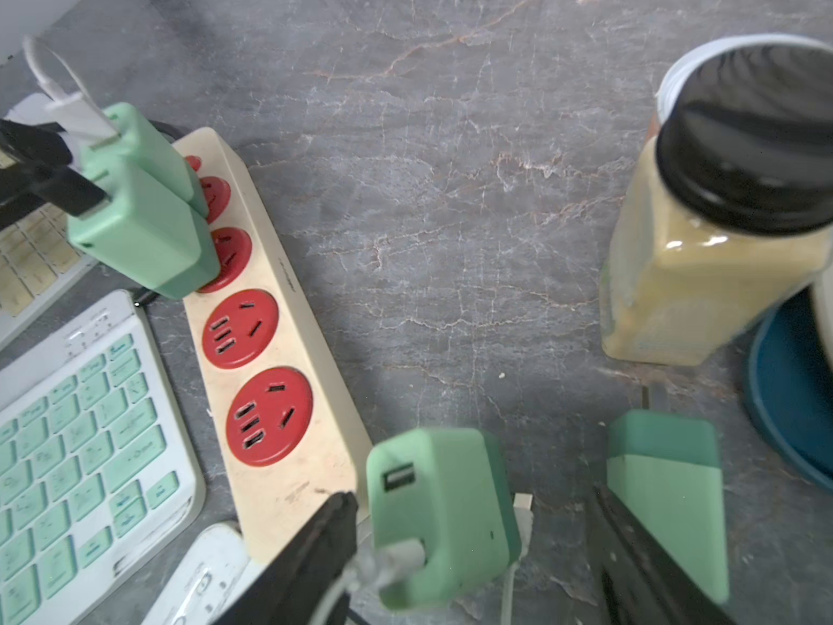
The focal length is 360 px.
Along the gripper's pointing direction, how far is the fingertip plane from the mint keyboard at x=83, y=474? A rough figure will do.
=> 59 mm
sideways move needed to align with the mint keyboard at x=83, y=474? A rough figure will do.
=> 192 mm left
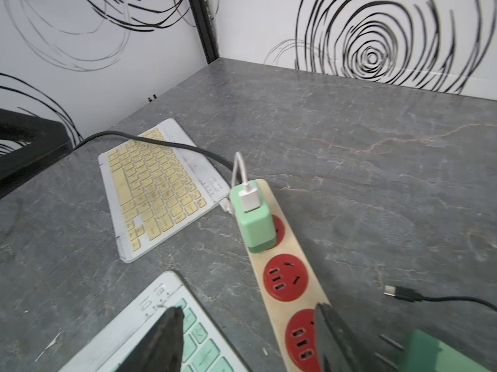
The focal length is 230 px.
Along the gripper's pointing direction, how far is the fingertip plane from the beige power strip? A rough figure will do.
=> 77 mm
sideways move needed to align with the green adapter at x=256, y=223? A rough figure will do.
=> 5 mm right
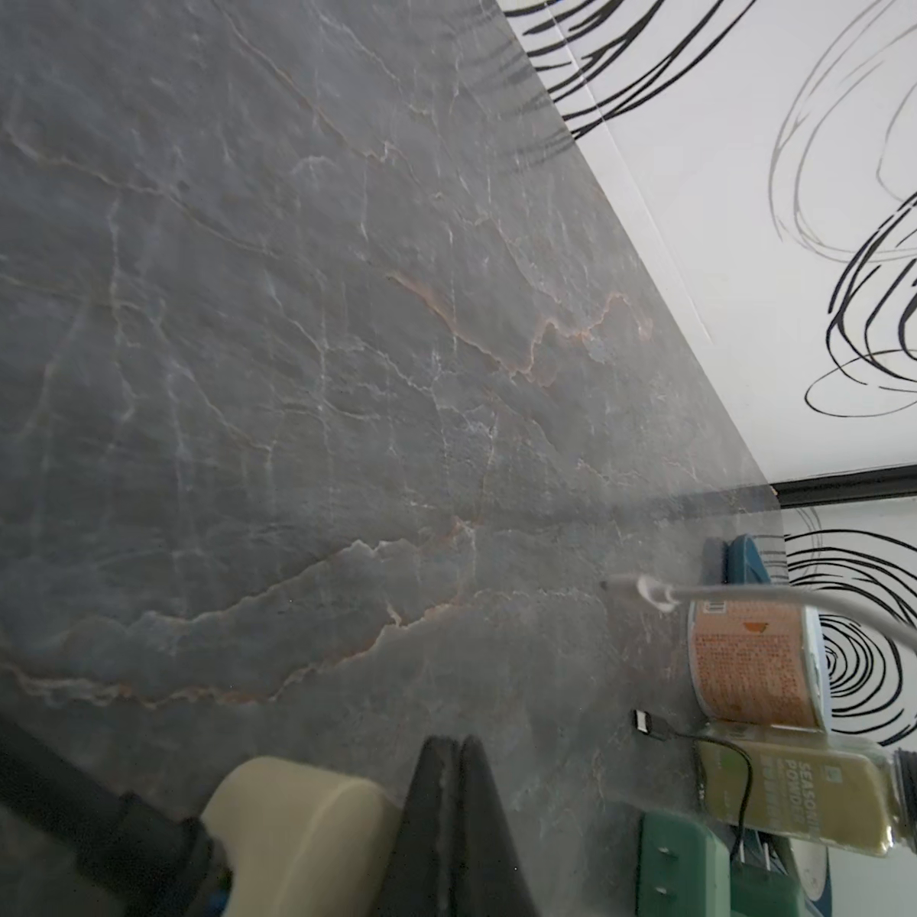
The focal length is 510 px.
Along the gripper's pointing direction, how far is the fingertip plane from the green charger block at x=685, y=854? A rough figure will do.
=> 58 mm
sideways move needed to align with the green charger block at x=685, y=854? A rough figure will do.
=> 96 mm right
